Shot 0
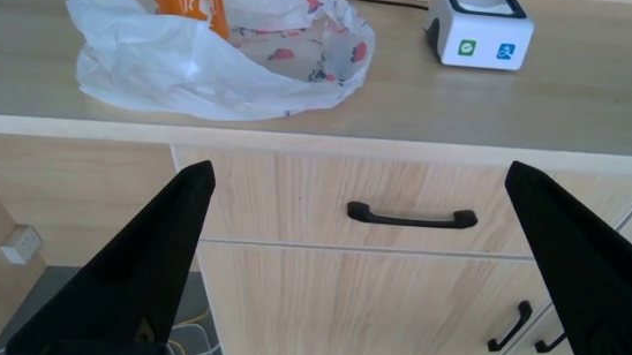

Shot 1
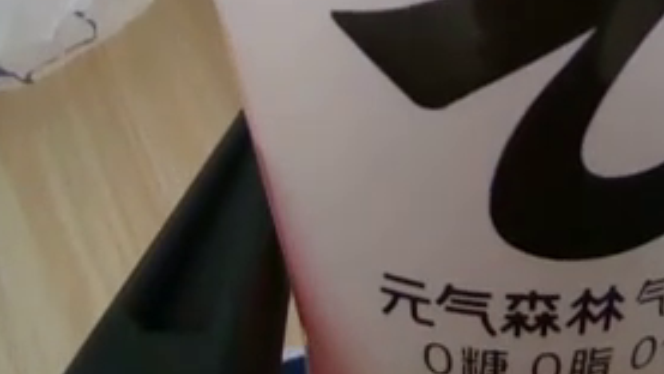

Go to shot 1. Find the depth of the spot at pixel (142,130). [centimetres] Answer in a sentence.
The spot at pixel (142,130) lies at roughly 31.0 centimetres from the camera.
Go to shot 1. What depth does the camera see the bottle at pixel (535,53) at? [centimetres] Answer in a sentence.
The depth at the bottle at pixel (535,53) is 6.1 centimetres.
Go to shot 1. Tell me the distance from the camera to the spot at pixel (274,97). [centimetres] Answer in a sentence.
The camera is separated from the spot at pixel (274,97) by 7.3 centimetres.
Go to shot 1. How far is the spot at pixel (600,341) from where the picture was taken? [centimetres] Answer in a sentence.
The range from the camera to the spot at pixel (600,341) is 7.9 centimetres.
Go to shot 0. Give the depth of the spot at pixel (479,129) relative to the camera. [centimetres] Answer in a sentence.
Seen from the camera, the spot at pixel (479,129) lies at a depth of 34.1 centimetres.
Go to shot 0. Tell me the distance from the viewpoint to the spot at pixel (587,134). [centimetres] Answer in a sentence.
The spot at pixel (587,134) has a depth from the camera of 34.8 centimetres.
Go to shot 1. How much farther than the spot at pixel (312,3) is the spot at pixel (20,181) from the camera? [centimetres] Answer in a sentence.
The range offset of the spot at pixel (20,181) beyond the spot at pixel (312,3) is 18.9 centimetres.
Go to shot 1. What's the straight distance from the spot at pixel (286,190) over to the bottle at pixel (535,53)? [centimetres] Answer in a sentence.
As the crow flies, the spot at pixel (286,190) to the bottle at pixel (535,53) is 3.1 centimetres.
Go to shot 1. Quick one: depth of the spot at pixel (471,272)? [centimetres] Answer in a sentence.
The range from the camera to the spot at pixel (471,272) is 7.5 centimetres.
